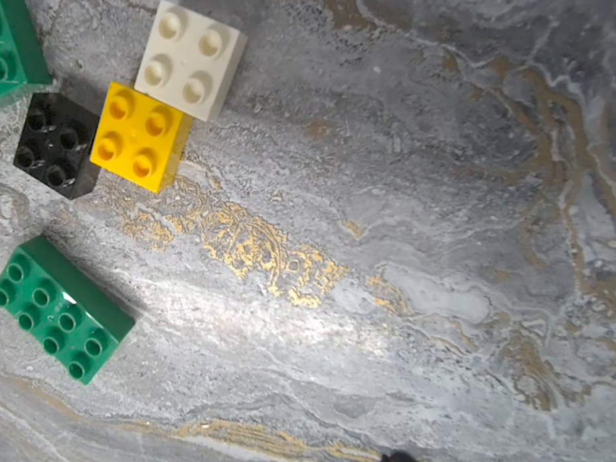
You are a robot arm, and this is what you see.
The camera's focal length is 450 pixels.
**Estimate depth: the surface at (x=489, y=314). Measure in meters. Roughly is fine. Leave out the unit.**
0.20

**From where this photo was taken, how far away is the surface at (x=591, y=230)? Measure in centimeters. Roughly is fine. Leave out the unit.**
19

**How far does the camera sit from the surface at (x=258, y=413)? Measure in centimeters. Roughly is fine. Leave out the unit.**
21

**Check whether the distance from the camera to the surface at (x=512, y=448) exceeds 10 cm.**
yep

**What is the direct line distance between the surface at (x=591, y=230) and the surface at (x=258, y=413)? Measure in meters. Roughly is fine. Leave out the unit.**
0.14

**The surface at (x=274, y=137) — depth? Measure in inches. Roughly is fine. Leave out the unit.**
7

